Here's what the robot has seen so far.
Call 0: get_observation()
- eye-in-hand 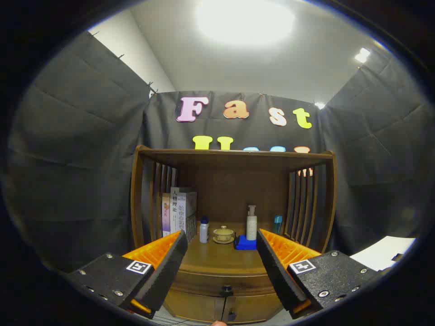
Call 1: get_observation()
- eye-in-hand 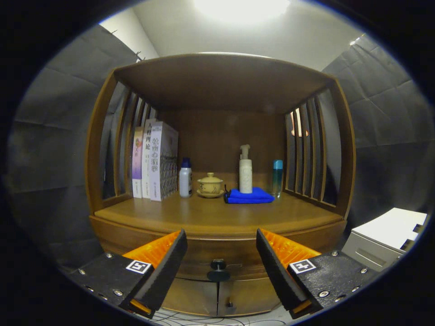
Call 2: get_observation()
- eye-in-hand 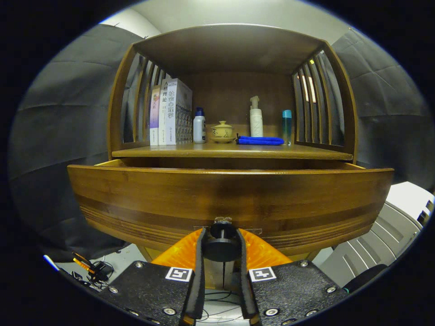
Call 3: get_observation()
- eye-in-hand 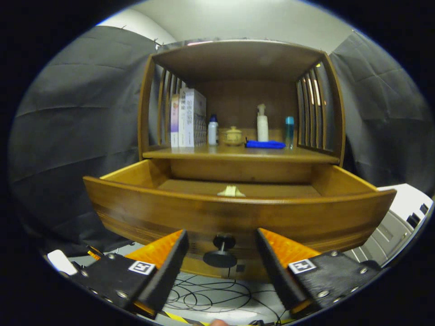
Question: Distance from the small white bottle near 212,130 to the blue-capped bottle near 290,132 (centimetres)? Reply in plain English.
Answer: distance from the blue-capped bottle near 290,132 to the small white bottle near 212,130 is roughly 30.5 cm

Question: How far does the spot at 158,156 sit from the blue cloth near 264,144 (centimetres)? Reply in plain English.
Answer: The 3D distance between the blue cloth near 264,144 and the spot at 158,156 comes to 34.1 cm.

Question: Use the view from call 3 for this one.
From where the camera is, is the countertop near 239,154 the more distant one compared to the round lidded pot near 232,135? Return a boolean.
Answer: False

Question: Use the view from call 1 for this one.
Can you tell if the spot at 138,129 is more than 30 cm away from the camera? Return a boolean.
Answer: True

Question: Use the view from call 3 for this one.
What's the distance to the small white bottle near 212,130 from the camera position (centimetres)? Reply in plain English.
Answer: Relative to the camera, the small white bottle near 212,130 sits at a depth of 55.2 cm.

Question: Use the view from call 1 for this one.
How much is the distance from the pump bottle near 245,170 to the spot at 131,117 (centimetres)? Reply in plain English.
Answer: Taking depth into account, the pump bottle near 245,170 and the spot at 131,117 are 39.7 cm apart.

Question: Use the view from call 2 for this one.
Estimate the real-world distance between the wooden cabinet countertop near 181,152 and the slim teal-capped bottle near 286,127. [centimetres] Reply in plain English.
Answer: The estimated distance from the slim teal-capped bottle near 286,127 to the wooden cabinet countertop near 181,152 is 38.2 cm.

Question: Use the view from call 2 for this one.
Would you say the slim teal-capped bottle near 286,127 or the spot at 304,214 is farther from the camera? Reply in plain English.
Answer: Between the slim teal-capped bottle near 286,127 and the spot at 304,214, the more distant from the lens is the slim teal-capped bottle near 286,127.

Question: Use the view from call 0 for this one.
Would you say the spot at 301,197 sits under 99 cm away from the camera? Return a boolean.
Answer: True

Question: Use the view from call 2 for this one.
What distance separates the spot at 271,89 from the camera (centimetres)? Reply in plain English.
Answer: The spot at 271,89 sits 52.1 cm from the camera.

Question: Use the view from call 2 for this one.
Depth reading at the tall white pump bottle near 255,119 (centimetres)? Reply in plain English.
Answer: The distance between the lens and the tall white pump bottle near 255,119 is 47.8 cm.

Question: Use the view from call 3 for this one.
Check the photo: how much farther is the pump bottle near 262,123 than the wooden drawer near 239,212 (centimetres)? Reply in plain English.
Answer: The pump bottle near 262,123 is more remote from the camera than the wooden drawer near 239,212 by 41.2 cm.

